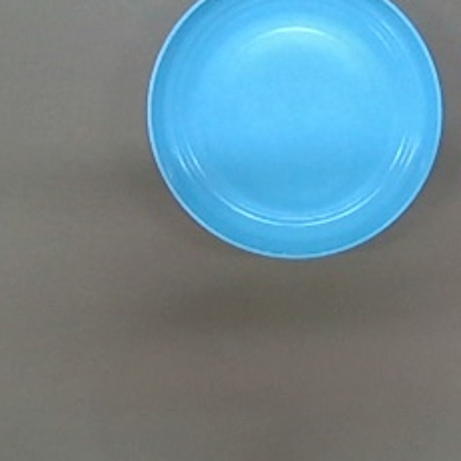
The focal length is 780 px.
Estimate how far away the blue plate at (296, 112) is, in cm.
52.3
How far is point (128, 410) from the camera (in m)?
0.606
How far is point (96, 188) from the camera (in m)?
0.553
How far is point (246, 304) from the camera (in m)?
0.582
